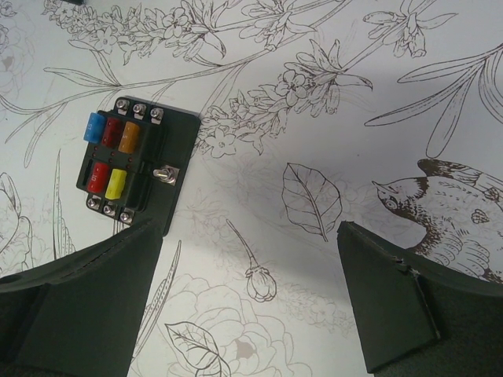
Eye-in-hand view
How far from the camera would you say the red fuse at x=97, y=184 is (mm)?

The red fuse at x=97, y=184 has a depth from the camera of 196 millimeters.

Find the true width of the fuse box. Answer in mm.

A gripper closing on the fuse box needs an opening of about 71 millimeters.

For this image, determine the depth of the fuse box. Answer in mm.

The camera sees the fuse box at a depth of 196 millimeters.

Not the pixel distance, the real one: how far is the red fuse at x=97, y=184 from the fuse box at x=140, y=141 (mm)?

The 3D distance between the red fuse at x=97, y=184 and the fuse box at x=140, y=141 comes to 39 millimeters.

